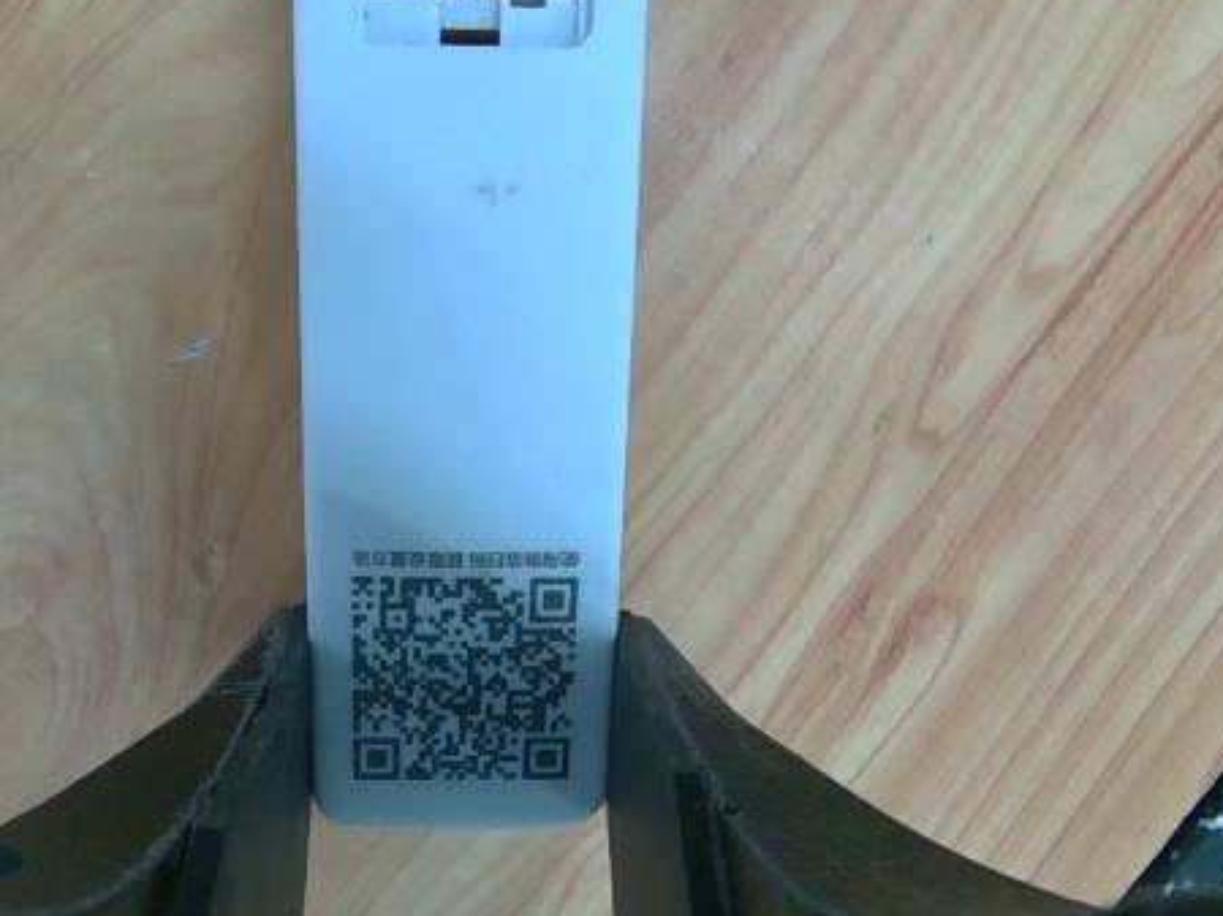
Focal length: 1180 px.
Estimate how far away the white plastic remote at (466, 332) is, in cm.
12.3
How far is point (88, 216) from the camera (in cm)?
13.6
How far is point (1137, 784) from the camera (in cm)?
17.5
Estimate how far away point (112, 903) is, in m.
0.060
